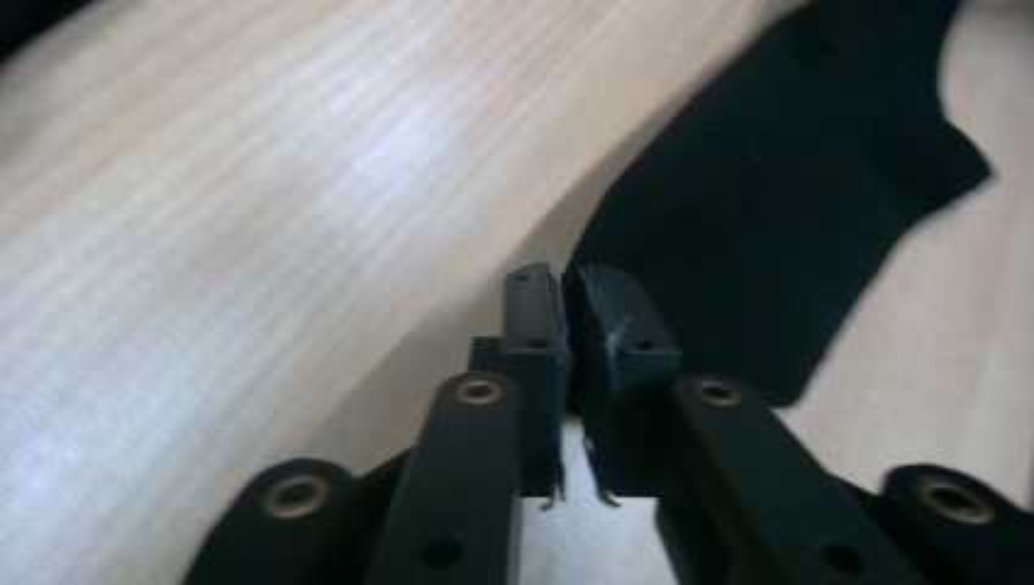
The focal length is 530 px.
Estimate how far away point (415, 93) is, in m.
0.143
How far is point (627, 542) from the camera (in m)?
0.115
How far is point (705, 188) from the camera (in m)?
0.148
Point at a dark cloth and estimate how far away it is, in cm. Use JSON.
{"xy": [754, 213], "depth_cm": 15.0}
